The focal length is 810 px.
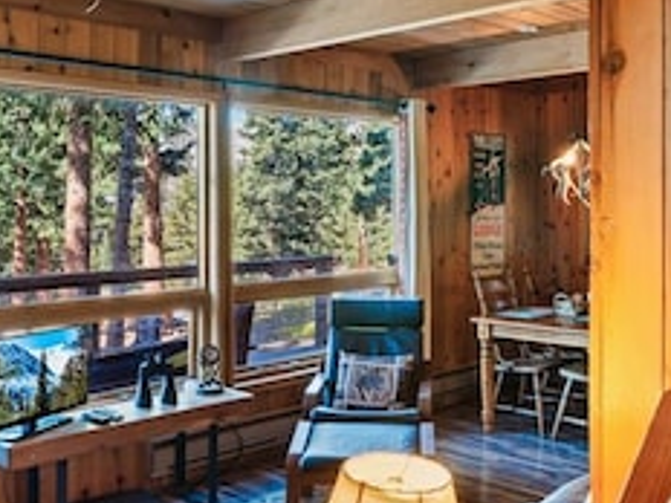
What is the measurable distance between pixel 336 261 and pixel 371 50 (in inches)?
53.3

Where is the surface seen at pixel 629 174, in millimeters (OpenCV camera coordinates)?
(381, -102, 1026)

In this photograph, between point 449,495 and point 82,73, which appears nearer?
point 449,495

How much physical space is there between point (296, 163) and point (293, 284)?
2.37 feet

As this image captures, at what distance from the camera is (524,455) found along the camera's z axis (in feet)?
15.7

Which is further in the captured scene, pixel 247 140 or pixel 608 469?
pixel 247 140

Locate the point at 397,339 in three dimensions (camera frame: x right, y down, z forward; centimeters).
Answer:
(34, 44, 434)

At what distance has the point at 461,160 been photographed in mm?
5831

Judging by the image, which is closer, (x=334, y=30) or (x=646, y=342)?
(x=646, y=342)

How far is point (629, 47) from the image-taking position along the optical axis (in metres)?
1.02

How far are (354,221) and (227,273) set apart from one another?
1.15 m

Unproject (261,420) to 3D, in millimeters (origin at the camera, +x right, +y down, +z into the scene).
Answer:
(-402, 932, 4764)

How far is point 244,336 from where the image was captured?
184 inches

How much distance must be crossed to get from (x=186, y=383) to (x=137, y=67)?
1.59 meters

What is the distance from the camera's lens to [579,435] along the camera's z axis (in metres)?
5.09

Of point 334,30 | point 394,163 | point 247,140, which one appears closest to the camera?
point 334,30

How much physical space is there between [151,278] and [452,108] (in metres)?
2.61

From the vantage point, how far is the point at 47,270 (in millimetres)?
3837

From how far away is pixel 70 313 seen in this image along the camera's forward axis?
154 inches

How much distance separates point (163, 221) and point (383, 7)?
1.61m

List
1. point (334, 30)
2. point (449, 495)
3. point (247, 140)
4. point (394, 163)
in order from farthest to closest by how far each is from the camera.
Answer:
1. point (394, 163)
2. point (247, 140)
3. point (334, 30)
4. point (449, 495)

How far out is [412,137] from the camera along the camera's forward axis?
5.41 meters

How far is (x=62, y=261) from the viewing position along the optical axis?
12.7ft
